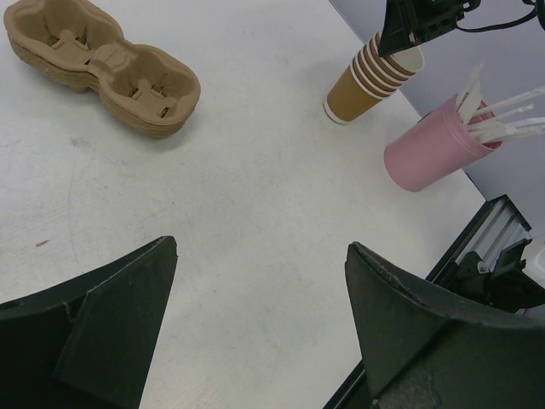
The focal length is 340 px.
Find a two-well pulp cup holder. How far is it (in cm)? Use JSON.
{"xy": [66, 38], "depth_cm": 41.3}
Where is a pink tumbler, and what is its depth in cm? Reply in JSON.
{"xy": [438, 146], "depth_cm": 52.2}
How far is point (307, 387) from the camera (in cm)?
40.9
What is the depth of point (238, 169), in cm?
48.2
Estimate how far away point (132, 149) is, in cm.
42.9
